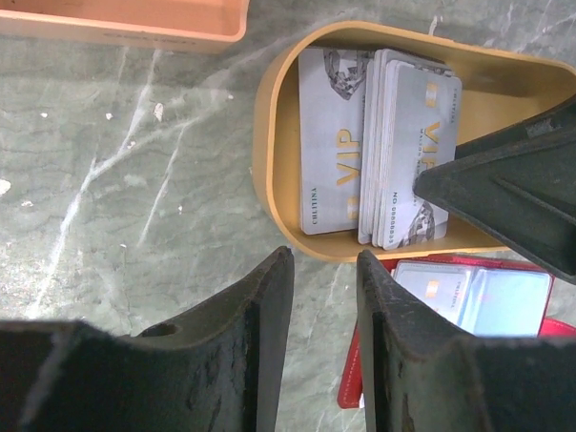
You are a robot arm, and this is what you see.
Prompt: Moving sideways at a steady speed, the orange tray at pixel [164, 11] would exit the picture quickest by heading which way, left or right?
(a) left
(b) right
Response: (a) left

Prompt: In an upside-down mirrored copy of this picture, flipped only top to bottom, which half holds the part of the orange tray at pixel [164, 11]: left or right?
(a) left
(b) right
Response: (a) left

